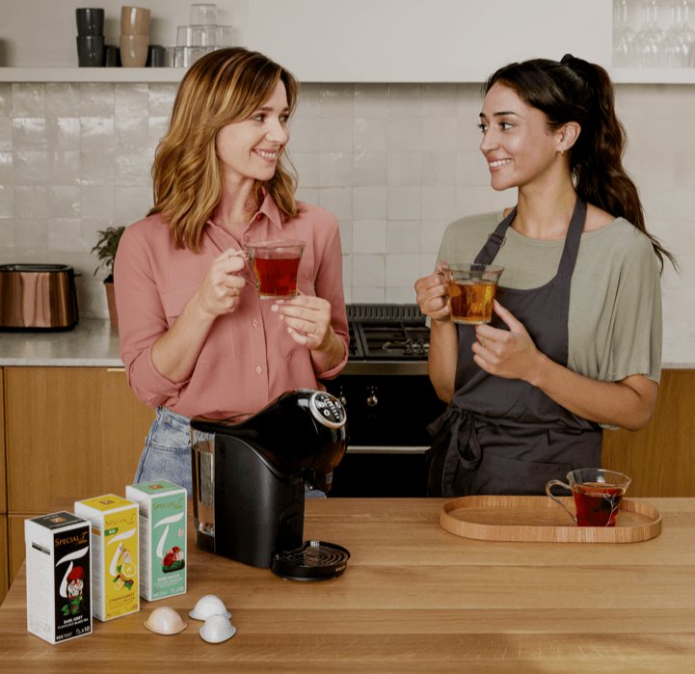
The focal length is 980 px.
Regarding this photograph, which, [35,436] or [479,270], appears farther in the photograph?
[35,436]

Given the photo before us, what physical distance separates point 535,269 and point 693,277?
1.75 m

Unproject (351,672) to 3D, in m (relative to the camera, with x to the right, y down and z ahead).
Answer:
(0.00, 0.41, 1.20)

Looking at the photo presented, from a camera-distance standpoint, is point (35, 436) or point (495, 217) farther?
point (35, 436)

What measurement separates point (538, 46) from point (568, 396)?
1471 mm

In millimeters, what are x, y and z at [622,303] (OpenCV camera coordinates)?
(562, -69, 1999)

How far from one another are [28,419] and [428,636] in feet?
6.57

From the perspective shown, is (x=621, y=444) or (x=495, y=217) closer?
(x=495, y=217)

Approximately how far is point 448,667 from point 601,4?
7.69 feet

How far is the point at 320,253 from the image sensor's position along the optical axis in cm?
206

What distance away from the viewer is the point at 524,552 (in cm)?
157

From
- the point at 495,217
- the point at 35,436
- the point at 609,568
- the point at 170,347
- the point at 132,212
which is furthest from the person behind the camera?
the point at 132,212

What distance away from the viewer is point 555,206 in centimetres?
209

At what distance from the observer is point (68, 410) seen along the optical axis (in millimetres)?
2982

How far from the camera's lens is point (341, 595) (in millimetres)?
1413

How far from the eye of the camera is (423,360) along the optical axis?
296 cm

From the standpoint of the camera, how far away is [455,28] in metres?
3.00

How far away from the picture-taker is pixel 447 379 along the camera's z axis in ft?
7.06

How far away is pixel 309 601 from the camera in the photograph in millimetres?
1393

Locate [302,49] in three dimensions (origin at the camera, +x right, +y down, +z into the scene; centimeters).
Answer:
(-14, -88, 301)

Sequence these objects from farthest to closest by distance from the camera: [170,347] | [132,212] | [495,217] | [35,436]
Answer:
[132,212] → [35,436] → [495,217] → [170,347]

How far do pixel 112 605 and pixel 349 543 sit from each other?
0.43m

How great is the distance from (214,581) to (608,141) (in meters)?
1.27
